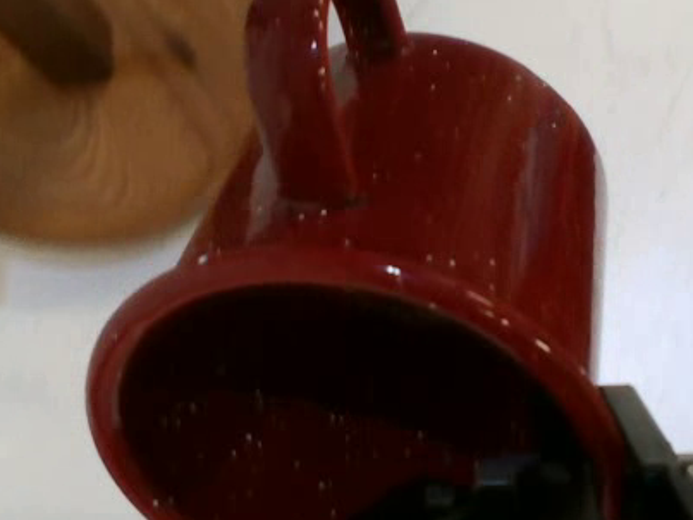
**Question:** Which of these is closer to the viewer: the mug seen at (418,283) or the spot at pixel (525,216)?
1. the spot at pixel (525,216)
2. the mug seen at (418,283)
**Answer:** 2. the mug seen at (418,283)

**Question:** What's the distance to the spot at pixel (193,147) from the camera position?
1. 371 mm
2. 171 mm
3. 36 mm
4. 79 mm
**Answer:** 1. 371 mm

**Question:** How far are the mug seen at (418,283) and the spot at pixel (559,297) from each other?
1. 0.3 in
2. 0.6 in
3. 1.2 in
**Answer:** 3. 1.2 in

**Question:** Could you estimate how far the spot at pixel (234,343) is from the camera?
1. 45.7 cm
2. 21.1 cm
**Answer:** 2. 21.1 cm

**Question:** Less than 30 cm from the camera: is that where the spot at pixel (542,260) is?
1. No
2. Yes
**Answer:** 2. Yes

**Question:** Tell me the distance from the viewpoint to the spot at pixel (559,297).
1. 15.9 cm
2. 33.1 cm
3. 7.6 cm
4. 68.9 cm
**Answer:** 1. 15.9 cm

